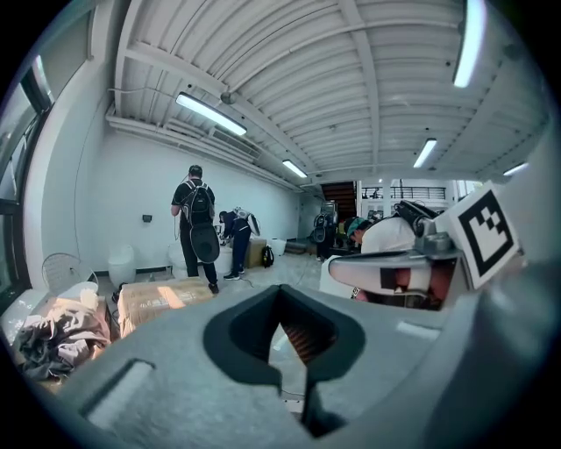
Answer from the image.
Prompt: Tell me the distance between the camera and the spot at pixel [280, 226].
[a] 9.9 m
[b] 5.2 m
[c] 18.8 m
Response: [b]

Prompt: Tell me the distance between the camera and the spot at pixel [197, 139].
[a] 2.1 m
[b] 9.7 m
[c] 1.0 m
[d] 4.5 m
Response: [a]

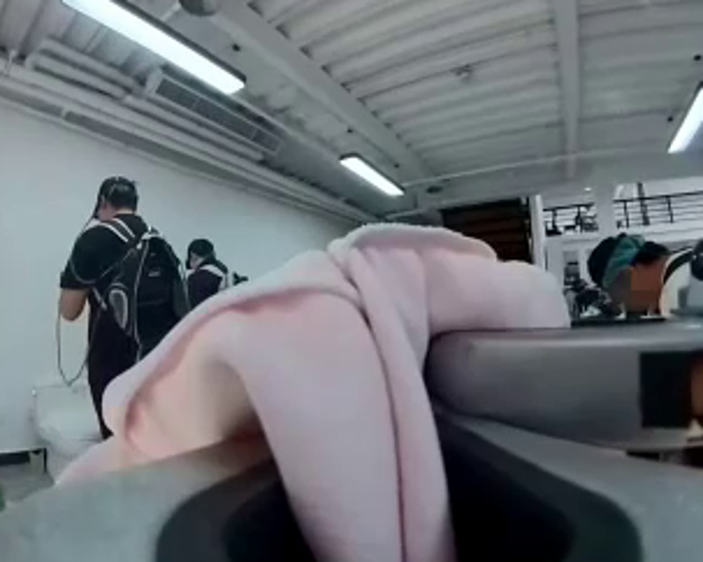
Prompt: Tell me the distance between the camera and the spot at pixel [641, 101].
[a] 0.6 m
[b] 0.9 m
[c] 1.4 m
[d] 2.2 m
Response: [d]

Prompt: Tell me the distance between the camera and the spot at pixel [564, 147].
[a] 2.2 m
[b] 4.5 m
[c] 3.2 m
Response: [c]

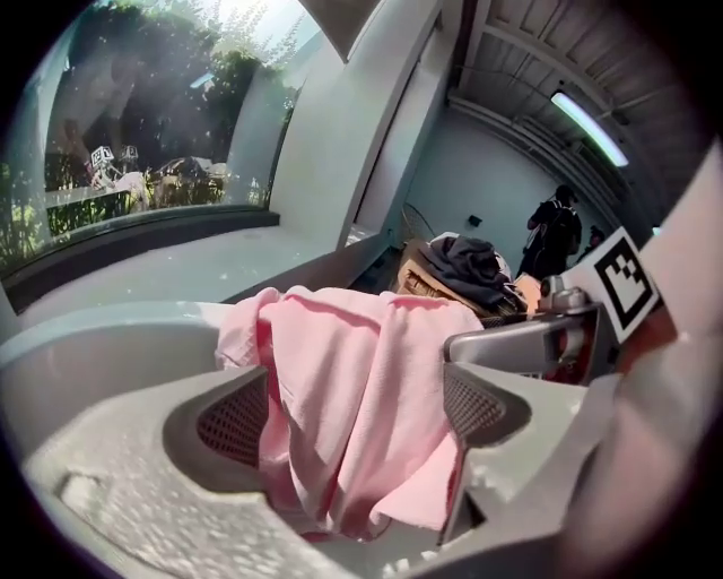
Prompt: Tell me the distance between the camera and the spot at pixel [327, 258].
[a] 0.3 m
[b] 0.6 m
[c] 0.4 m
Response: [b]

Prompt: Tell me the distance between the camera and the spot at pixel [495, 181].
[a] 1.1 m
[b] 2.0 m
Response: [b]

